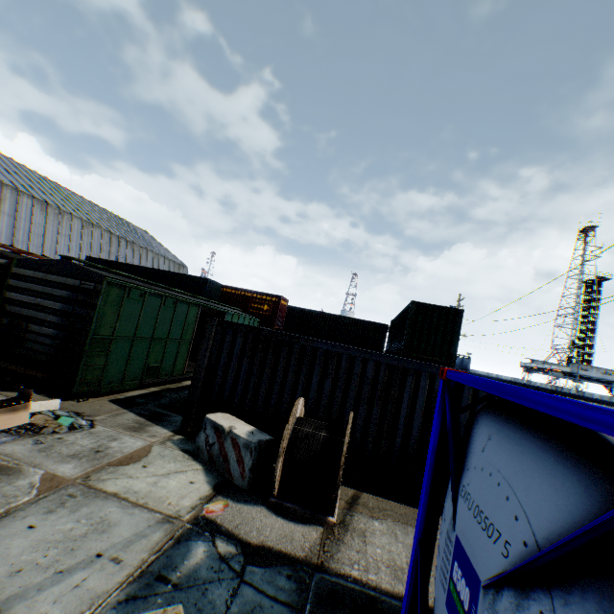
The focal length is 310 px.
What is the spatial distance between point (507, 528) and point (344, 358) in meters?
5.41

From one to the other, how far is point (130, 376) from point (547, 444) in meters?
11.1

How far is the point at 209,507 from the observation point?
499cm

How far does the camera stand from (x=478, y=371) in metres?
65.1

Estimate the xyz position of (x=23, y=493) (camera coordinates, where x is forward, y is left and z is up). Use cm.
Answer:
(441, 408, -268)

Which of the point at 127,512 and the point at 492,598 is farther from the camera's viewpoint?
the point at 127,512

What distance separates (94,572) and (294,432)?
10.2 ft

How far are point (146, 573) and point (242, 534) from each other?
1.36m

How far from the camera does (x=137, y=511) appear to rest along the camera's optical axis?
4539mm

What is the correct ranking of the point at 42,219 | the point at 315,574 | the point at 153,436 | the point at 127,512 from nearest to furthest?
the point at 315,574, the point at 127,512, the point at 153,436, the point at 42,219

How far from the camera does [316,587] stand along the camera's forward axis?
3.85m

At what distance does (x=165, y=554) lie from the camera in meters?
3.86

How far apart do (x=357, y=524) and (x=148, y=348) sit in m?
8.63

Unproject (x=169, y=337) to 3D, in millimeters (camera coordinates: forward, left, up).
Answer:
(11633, 5217, -1145)

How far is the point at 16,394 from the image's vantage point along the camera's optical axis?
7988 mm

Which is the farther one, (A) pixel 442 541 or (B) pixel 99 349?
(B) pixel 99 349

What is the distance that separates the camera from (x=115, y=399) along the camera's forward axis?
9227mm

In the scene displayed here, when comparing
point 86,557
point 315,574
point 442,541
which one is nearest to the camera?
point 442,541

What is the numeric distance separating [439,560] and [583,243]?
7910 cm

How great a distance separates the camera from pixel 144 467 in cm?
579

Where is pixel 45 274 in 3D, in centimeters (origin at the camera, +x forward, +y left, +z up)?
(881, 750, 92)

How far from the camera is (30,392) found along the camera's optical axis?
6332mm

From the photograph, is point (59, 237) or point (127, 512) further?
point (59, 237)
